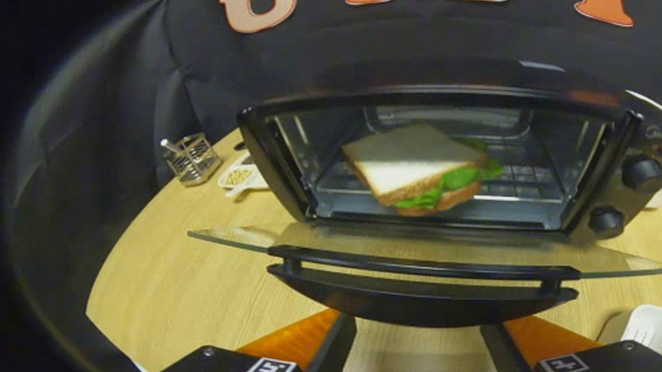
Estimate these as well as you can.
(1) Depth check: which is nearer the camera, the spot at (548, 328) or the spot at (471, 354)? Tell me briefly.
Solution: The spot at (548, 328) is nearer the lens.
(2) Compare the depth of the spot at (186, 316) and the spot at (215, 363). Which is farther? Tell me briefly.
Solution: The spot at (186, 316) is further away.
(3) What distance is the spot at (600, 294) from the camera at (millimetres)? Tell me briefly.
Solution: Around 169 millimeters.
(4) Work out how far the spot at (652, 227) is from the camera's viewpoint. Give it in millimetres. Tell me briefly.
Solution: Looks like 190 millimeters.
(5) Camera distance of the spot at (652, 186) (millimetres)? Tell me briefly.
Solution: It's about 109 millimeters away.
